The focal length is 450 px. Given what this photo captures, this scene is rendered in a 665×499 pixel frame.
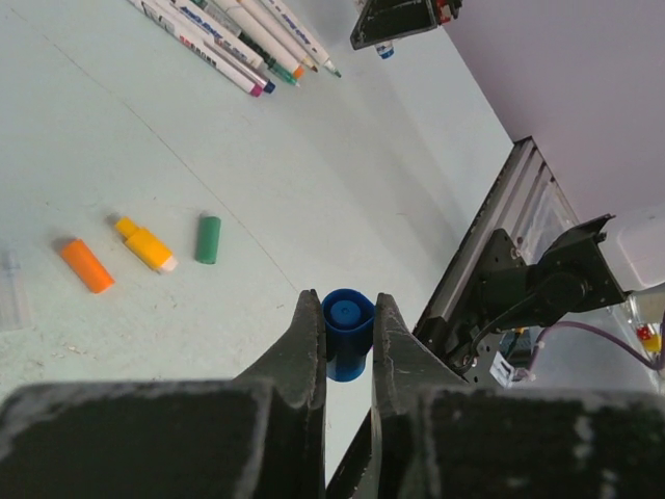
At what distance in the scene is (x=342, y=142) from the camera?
410 millimetres

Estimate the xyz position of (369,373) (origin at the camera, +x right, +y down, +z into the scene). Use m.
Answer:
(0.031, 0.102, 0.366)

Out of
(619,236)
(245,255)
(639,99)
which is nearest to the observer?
(245,255)

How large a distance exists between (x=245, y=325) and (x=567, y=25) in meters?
0.549

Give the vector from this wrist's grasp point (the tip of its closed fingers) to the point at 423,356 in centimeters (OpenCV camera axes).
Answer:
(1.1, 0.4, -5.9)

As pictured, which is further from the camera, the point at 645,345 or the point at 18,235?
the point at 645,345

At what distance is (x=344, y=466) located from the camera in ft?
1.092

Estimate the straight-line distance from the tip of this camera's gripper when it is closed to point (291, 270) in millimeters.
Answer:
198

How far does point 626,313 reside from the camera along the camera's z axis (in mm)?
743

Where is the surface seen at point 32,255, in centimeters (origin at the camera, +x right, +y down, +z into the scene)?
(-15.8, 0.3, 24.5)

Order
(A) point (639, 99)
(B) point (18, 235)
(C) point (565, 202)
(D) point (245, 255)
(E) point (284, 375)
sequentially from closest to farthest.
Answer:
(E) point (284, 375) → (B) point (18, 235) → (D) point (245, 255) → (A) point (639, 99) → (C) point (565, 202)

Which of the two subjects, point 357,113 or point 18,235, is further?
point 357,113

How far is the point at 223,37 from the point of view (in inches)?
13.47

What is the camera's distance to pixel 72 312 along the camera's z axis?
0.817ft

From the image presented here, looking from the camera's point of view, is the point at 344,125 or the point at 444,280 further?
the point at 444,280

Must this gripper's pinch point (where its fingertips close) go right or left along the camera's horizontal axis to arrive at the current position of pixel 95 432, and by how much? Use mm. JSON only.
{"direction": "left", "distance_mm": 24}

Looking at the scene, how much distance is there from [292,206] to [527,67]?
0.448 m

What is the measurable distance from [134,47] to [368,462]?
0.343 m

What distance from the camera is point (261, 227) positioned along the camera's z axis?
33.5 cm

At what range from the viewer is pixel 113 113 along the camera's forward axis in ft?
0.946

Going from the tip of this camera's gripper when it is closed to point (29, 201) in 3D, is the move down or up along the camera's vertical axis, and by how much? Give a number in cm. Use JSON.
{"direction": "up", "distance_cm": 4.4}

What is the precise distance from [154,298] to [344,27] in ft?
1.079

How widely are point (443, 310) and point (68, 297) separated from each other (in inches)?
12.46

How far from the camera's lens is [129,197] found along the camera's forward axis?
0.926ft

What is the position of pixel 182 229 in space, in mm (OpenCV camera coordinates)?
(-97, -13, 298)

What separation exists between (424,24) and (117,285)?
311 mm

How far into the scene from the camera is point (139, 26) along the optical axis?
0.312 meters
